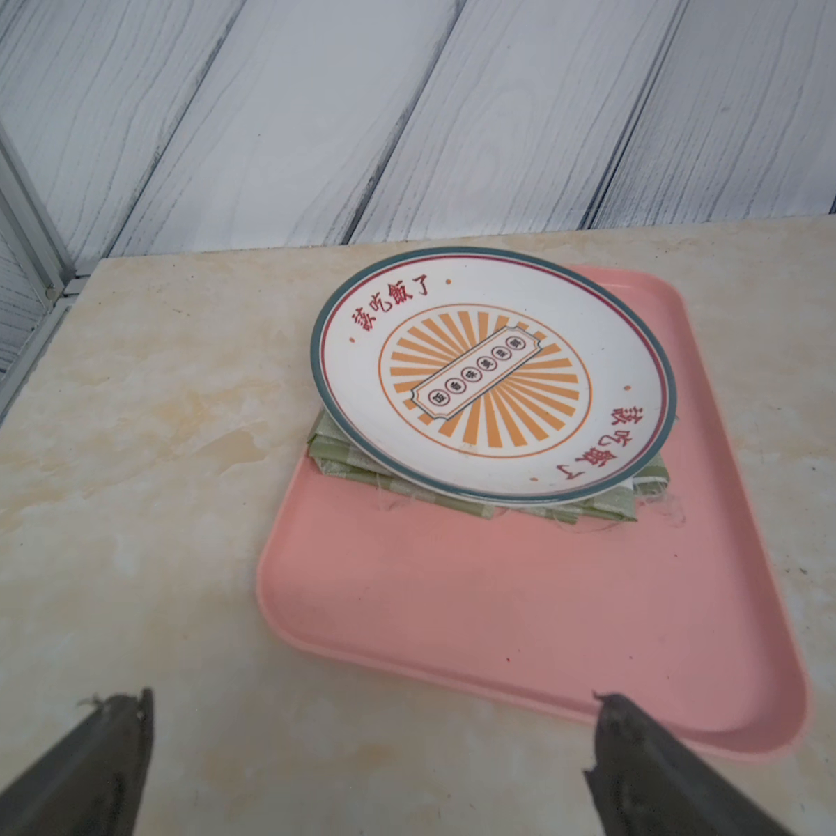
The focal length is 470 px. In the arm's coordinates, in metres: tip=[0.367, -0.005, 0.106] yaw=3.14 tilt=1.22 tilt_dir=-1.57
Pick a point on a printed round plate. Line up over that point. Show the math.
Printed round plate: at (491, 377)
Spot straight below the gripper: (359, 792)
Offset right in the image ≈ 0.081 m
Offset up in the image ≈ 0.182 m
Image right, in the arm's axes = (cos(yaw), sin(yaw)) = (cos(3.14), sin(3.14)) = (-1.000, 0.002)
Image up, in the arm's axes = (-sin(yaw), cos(yaw)) = (-0.002, -1.000)
Move = offset right × image right + offset up × image up = 0.081 × (-1.000, 0.002) + 0.182 × (-0.002, -1.000) = (-0.081, -0.182) m
Target = tip + move = (0.367, -0.005) + (-0.081, -0.182) = (0.286, -0.187) m
Length of the move = √((-0.081)² + (-0.182)²) = 0.199 m
Lined up to begin with (within 0.02 m)? 0.199 ≥ 0.02, so no
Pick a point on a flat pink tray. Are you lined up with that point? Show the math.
Flat pink tray: at (499, 614)
Spot straight below the gripper: (359, 792)
Offset right in the image ≈ 0.062 m
Offset up in the image ≈ 0.059 m
Image right, in the arm's axes = (cos(yaw), sin(yaw)) = (cos(3.14), sin(3.14)) = (-1.000, 0.002)
Image up, in the arm's axes = (-sin(yaw), cos(yaw)) = (-0.002, -1.000)
Move = offset right × image right + offset up × image up = 0.062 × (-1.000, 0.002) + 0.059 × (-0.002, -1.000) = (-0.062, -0.059) m
Target = tip + move = (0.367, -0.005) + (-0.062, -0.059) = (0.305, -0.064) m
Length of the move = √((-0.062)² + (-0.059)²) = 0.086 m
Lined up (within 0.02 m)? 0.086 ≥ 0.02, so no
